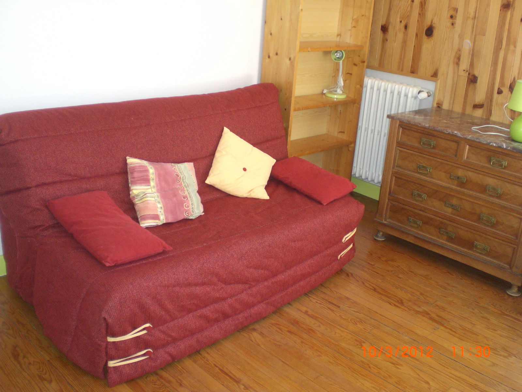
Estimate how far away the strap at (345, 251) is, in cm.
360.5
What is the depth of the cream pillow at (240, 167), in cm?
349.7
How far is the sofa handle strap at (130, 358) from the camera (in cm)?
248.0
